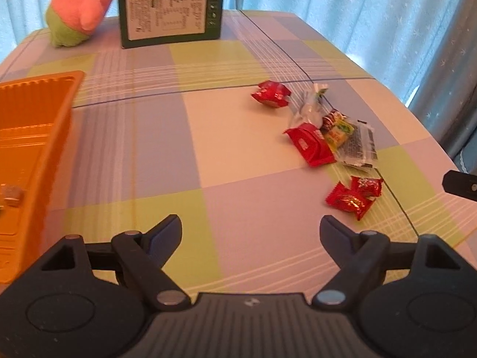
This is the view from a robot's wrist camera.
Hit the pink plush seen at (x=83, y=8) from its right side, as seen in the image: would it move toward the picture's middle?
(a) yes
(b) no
b
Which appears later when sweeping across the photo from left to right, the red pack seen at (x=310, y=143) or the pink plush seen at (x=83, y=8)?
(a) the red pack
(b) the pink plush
a
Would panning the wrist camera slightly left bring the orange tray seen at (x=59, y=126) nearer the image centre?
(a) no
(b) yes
b
